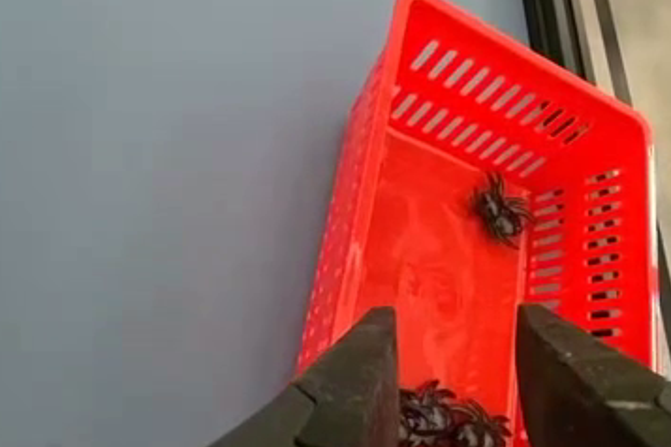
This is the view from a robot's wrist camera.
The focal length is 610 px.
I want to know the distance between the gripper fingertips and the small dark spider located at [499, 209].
14.7 cm in a straight line.

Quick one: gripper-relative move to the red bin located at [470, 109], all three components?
Roughly 1.8 cm right, 2.0 cm up and 13.5 cm forward.

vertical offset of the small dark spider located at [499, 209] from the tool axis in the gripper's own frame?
The up/down move of the end effector in its own frame that lines it up with the small dark spider located at [499, 209] is 2.1 cm down.

